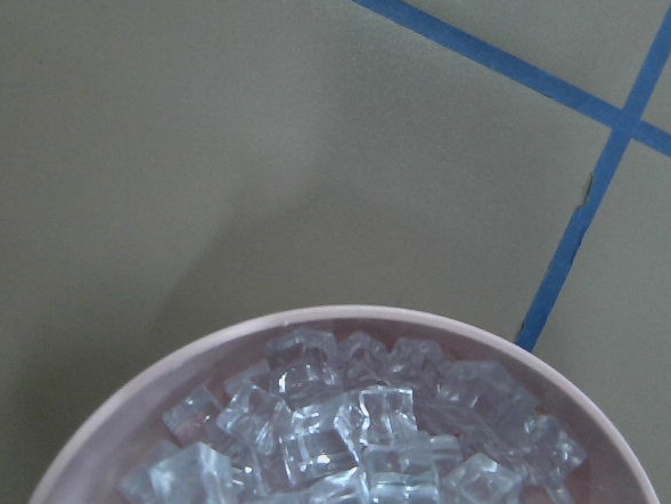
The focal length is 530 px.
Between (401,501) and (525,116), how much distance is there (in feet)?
0.577

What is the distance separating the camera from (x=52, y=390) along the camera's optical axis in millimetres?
238

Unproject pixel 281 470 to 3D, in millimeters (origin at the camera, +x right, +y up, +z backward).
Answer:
(-19, -78, -189)

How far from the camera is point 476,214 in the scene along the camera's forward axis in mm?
248

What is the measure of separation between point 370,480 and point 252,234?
11.6 centimetres

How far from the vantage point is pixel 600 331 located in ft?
0.832

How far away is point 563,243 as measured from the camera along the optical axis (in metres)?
0.251

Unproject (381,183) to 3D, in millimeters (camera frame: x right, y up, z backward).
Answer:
(21, 32, -244)

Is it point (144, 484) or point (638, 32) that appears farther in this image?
point (638, 32)

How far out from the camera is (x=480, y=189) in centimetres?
24.7

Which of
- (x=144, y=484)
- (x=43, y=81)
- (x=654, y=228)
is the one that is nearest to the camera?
(x=144, y=484)

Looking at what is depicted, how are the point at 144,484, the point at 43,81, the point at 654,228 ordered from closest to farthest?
1. the point at 144,484
2. the point at 43,81
3. the point at 654,228

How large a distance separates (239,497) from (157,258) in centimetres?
11.0

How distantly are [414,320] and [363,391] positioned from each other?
0.055 metres

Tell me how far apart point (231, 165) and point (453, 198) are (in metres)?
0.104

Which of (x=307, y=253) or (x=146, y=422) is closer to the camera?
(x=146, y=422)

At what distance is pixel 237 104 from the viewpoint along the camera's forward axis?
239mm

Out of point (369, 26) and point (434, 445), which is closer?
point (434, 445)

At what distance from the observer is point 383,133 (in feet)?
0.800

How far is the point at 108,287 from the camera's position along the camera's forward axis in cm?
23.8

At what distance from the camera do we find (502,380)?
181 mm

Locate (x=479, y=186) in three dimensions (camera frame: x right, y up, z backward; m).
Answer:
(0.067, 0.031, -0.247)

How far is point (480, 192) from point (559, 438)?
11.4 centimetres
